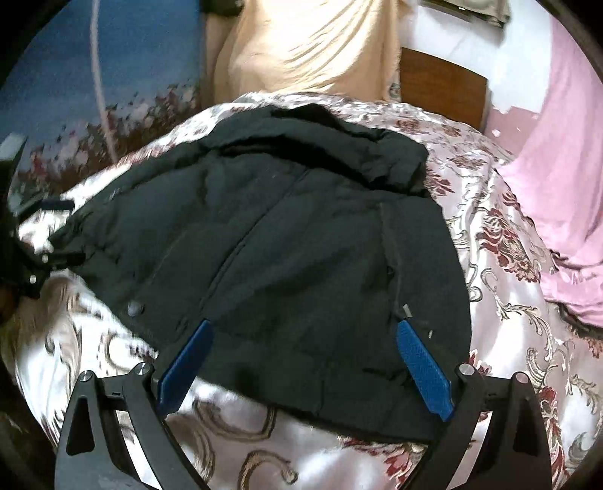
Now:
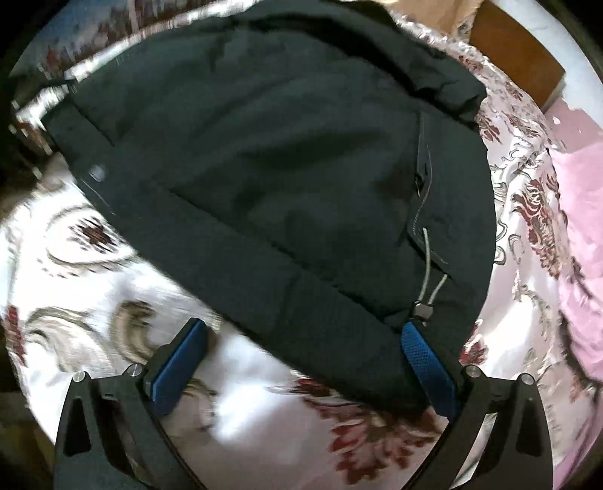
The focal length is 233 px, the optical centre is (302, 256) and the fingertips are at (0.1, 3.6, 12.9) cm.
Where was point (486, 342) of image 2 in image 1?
[488, 362]
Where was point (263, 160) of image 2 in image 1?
[274, 291]
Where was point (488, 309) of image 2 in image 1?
[477, 339]
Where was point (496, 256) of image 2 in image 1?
[473, 296]
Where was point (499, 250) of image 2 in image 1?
[474, 289]
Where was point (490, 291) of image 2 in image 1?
[475, 324]
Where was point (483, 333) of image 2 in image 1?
[482, 358]
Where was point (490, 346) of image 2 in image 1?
[492, 365]
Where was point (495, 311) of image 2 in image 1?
[486, 336]
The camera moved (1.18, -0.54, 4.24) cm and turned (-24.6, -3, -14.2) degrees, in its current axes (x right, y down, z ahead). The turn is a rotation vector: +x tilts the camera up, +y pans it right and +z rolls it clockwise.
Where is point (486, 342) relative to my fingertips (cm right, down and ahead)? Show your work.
Same point in image 1: (488, 362)
Lens distortion: too large to triangulate
Estimated depth: about 14.5 cm
Right of the camera: about 16.1 cm
Down from the camera: about 7.5 cm
Offset = (right, down, depth) - fingertips = (16.1, 7.5, 14.5) - (0.1, 3.6, 12.9) = (16.0, 3.9, 1.6) cm
Between the fingers? no
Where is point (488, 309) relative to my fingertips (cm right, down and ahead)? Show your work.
Same point in image 1: (477, 339)
Lens distortion: too large to triangulate
Estimated depth: about 16.2 cm
Right of the camera: about 17.4 cm
Down from the camera: about 5.0 cm
Offset = (right, down, depth) - fingertips = (17.4, 5.0, 16.2) - (0.1, 3.6, 12.9) = (17.3, 1.4, 3.3) cm
Between the fingers? no
